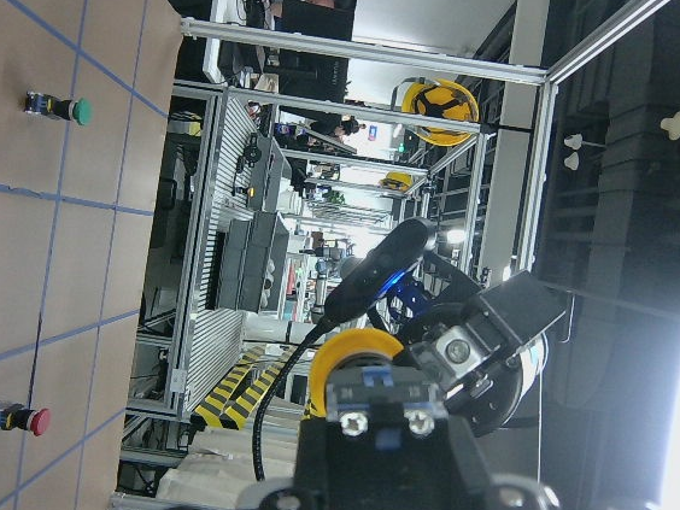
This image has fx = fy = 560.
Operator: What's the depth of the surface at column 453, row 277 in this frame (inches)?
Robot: 14.9in.
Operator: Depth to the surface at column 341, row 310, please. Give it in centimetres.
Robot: 38.2cm.
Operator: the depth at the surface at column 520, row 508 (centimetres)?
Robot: 10.9cm.
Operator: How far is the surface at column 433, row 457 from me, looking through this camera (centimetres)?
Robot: 13.4cm.
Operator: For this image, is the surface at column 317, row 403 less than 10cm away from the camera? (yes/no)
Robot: No.
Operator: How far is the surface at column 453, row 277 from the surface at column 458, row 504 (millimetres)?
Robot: 264mm.
